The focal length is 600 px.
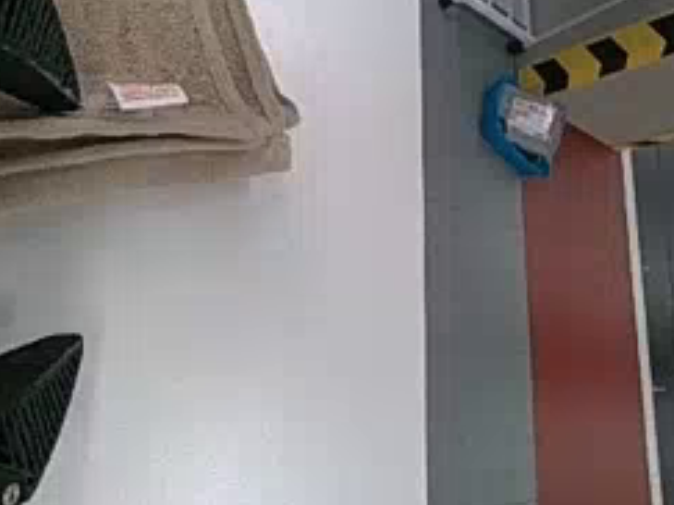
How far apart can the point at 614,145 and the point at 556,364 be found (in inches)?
41.88

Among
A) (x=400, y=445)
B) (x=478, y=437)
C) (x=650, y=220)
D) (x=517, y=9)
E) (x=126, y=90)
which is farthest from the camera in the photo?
(x=650, y=220)

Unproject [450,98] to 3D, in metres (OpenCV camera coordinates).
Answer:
(0.344, -0.472, 1.837)

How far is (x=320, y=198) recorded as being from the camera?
29.1 cm

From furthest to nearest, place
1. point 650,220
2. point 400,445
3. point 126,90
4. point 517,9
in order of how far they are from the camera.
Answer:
point 650,220
point 517,9
point 400,445
point 126,90

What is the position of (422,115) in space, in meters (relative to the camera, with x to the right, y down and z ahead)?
(0.244, -0.396, 1.729)

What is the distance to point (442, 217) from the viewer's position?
1730mm

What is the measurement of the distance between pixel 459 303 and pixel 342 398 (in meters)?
1.49

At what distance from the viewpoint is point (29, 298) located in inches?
7.67

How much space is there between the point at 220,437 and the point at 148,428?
0.102 ft

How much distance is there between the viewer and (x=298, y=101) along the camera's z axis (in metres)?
0.29

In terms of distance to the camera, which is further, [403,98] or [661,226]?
[661,226]

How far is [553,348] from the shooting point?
2.07m

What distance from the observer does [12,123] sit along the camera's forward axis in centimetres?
19.0

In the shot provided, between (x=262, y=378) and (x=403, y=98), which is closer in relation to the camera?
(x=262, y=378)

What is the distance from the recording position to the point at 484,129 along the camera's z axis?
192.9 cm

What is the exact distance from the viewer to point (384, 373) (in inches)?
11.95

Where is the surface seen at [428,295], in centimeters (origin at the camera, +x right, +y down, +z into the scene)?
(24.2, 11.3, 164.1)

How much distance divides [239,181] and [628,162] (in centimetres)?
283.2

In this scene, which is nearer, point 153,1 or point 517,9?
point 153,1

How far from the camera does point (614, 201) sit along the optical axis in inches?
101.88

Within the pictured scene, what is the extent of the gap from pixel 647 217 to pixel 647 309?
432 mm

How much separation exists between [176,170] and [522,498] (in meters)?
1.86
